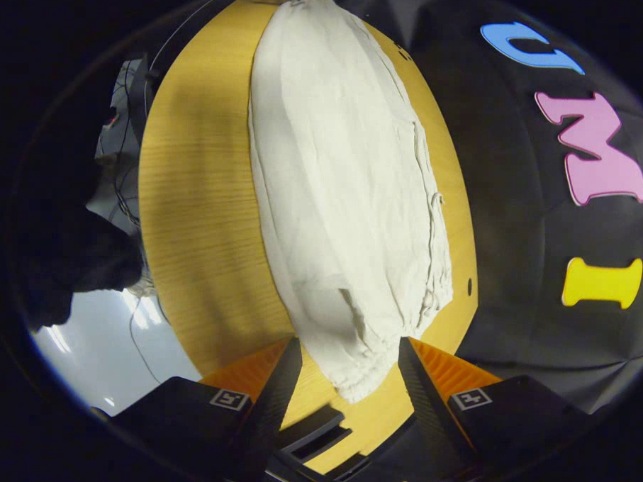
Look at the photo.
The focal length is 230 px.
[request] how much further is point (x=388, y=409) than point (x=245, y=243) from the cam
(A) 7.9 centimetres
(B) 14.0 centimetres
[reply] (A) 7.9 centimetres
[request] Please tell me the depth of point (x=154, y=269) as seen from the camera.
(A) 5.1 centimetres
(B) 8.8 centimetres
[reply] (B) 8.8 centimetres
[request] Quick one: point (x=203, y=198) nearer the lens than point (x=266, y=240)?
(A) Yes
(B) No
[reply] (A) Yes
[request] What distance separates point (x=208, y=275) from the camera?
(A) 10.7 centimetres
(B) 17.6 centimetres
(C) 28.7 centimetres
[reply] (A) 10.7 centimetres
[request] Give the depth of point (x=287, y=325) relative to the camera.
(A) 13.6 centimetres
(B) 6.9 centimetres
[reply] (A) 13.6 centimetres
